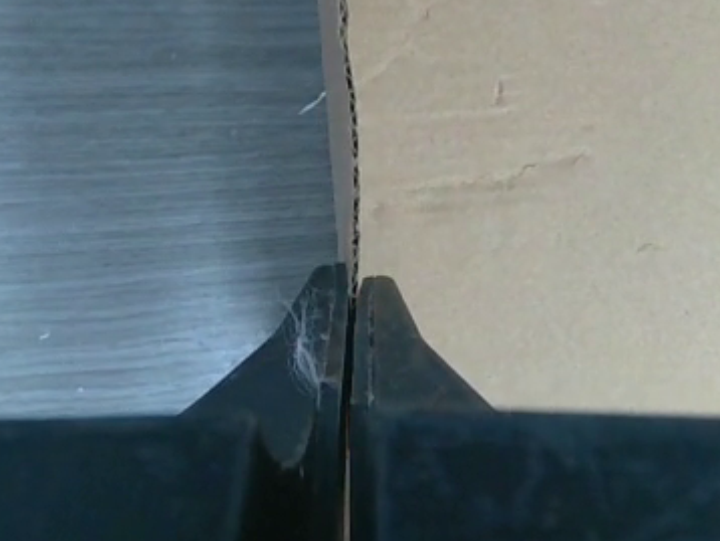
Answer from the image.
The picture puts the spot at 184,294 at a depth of 28 cm.
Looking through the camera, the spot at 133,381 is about 28 cm away.
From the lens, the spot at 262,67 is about 27 cm away.
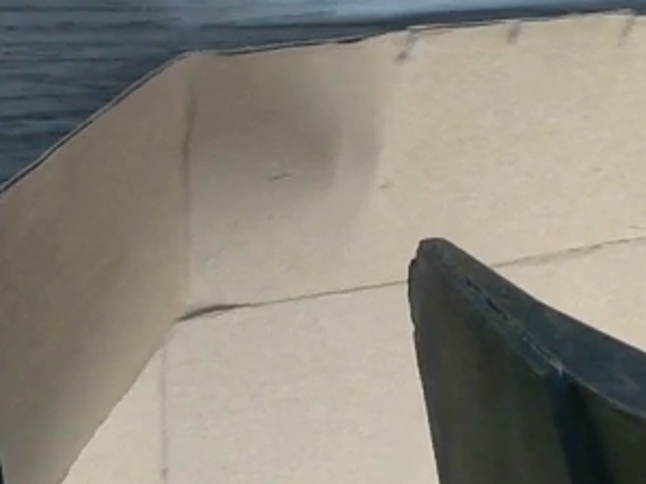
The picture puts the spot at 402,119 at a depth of 17 cm.
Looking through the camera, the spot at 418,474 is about 23 cm away.
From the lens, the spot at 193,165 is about 16 cm away.
